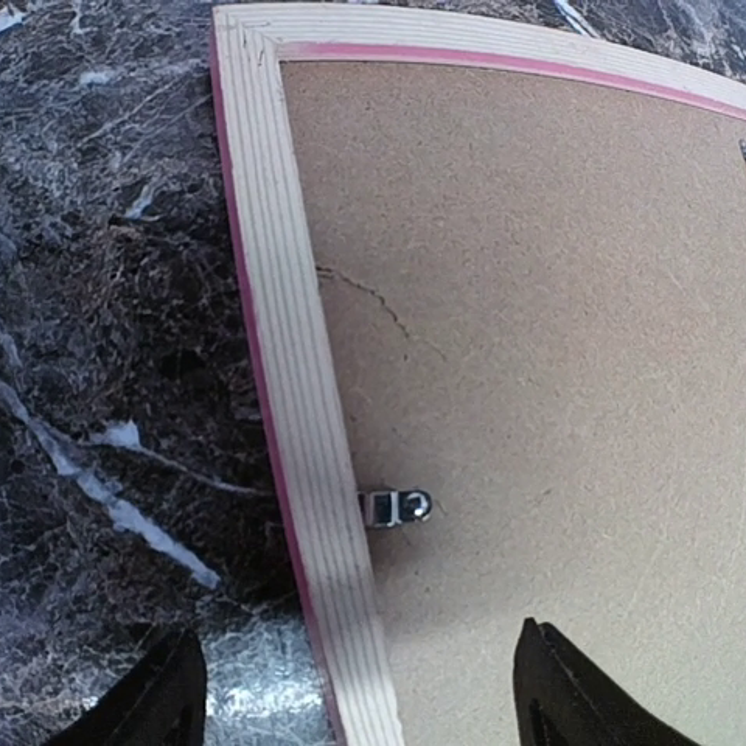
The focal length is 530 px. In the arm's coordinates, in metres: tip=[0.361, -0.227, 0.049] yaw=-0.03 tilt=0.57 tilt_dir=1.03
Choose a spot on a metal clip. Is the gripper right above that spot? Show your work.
Metal clip: at (387, 508)
Going straight down, the gripper lands at: (334, 622)
Gap right in the image ≈ 0.013 m
Gap up in the image ≈ 0.025 m
Image right, in the arm's axes = (cos(yaw), sin(yaw)) = (cos(-0.03), sin(-0.03)) = (1.000, -0.030)
Image up, in the arm's axes = (-sin(yaw), cos(yaw)) = (0.030, 1.000)
Move = gap right * image right + gap up * image up = 0.013 * (1.000, -0.030) + 0.025 * (0.030, 1.000) = (0.014, 0.025) m
New position = tip + move = (0.361, -0.227) + (0.014, 0.025) = (0.375, -0.202) m
Length of the move = sqrt(0.014^2 + 0.025^2) = 0.029 m
Lined up (within 0.02 m)? 0.029 >= 0.02, so no
